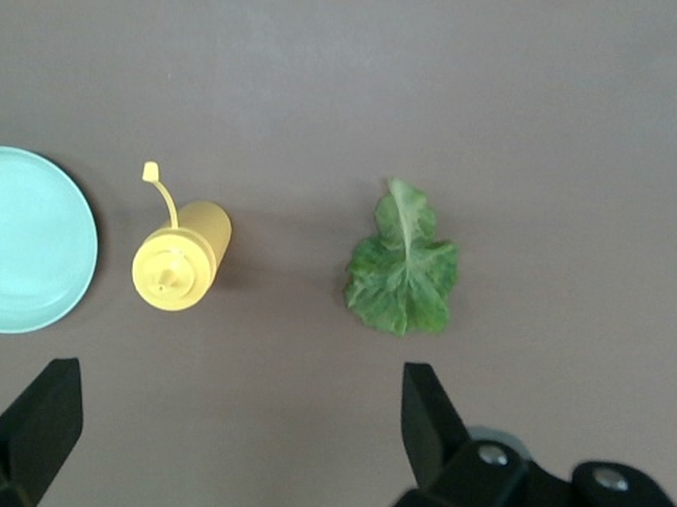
Question: Using column numbers that increase to the right, is the column of the yellow squeeze bottle seen at 177,260 the bigger number compared with the green lettuce leaf? Format: JSON
Answer: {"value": "no"}

Question: After an up-down flip of the picture, where would the green lettuce leaf sit relative to the yellow squeeze bottle seen at 177,260: left or right? Format: JSON
Answer: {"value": "right"}

